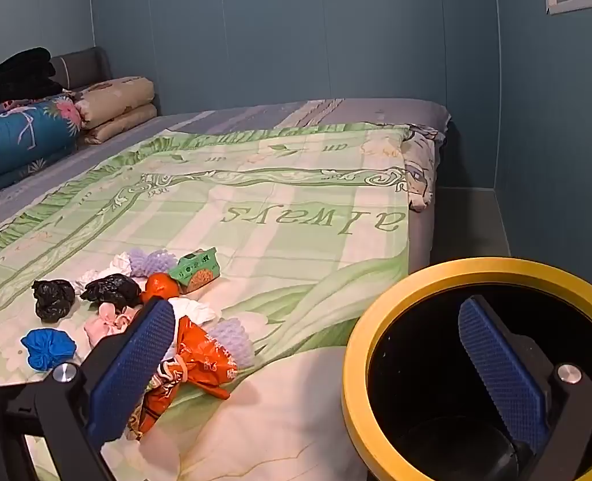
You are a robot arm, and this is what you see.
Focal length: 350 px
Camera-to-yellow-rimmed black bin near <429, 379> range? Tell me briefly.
Roughly 33.9 centimetres from the viewpoint.

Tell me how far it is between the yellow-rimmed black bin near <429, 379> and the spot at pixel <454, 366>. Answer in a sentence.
It's about 3.1 centimetres.

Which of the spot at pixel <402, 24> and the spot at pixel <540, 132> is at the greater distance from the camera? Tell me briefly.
Farther: the spot at pixel <402, 24>

